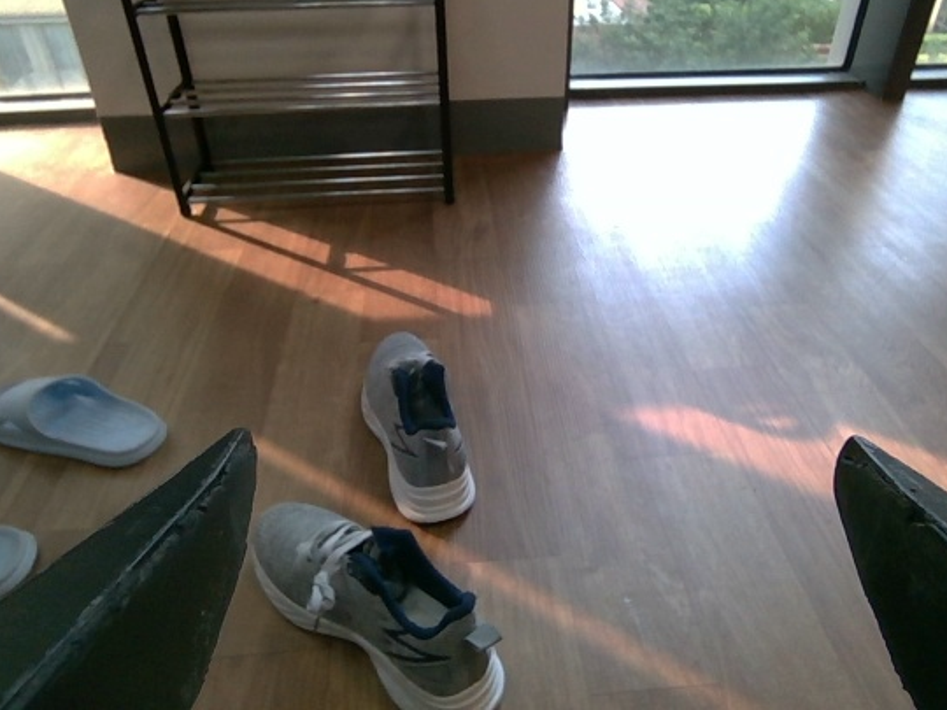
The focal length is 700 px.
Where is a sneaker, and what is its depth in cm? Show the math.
Location: (405, 404)
Endpoints: (389, 336), (437, 521)
Apparent size = √((437 − 389)² + (521 − 336)²) = 191 px
True size ≈ 19.7 cm
Depth = focal length × true size / apparent size = 700 × 19.7 / 191 = 72.2 cm
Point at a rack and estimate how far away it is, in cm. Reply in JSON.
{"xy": [195, 100], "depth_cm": 135.0}
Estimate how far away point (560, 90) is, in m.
1.42
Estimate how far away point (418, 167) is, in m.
1.40
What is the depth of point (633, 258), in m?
1.14
